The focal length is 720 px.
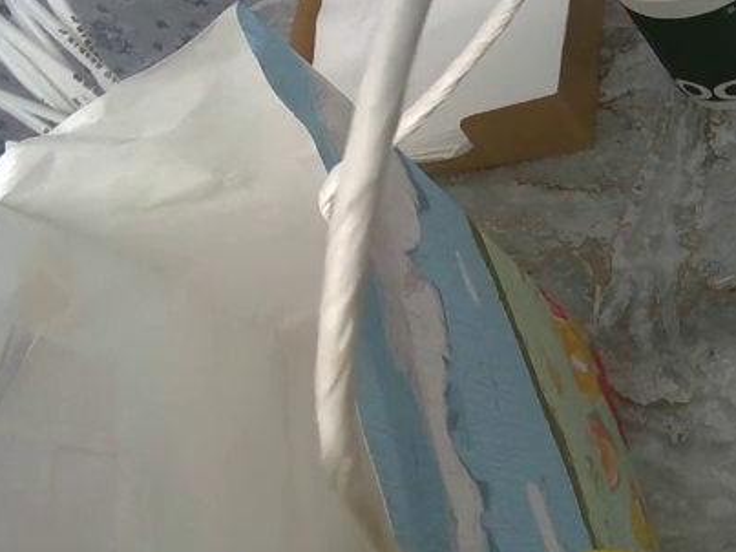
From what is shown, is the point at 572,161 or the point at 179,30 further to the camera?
the point at 179,30

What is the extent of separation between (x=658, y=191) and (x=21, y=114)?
434 mm

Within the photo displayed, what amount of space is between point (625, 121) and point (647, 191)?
48 millimetres

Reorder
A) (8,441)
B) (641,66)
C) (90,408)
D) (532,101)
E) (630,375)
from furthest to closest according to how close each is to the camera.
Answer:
(641,66) > (532,101) > (630,375) > (90,408) > (8,441)

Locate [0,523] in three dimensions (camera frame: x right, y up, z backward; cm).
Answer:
(-10.2, -6.9, -19.8)

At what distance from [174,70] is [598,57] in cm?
30.5

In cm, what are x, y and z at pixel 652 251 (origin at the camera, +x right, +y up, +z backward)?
(15.0, 1.3, -37.0)

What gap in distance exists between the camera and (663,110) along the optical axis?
0.395m

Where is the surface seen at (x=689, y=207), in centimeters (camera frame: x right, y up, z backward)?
(16.8, 3.6, -36.7)

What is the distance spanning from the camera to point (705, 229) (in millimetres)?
357

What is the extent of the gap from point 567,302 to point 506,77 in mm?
131

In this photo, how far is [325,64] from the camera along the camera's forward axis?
51.9 cm

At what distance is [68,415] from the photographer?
223 mm

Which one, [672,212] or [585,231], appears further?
[585,231]

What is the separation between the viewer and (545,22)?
40.4cm

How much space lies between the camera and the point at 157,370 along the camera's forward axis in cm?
24.5

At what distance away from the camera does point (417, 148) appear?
0.439m

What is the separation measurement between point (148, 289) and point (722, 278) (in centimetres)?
26.8

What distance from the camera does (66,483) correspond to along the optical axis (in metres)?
0.216

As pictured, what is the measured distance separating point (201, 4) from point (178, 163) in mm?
558

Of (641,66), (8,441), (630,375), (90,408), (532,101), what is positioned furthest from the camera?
(641,66)

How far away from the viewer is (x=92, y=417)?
0.228 m
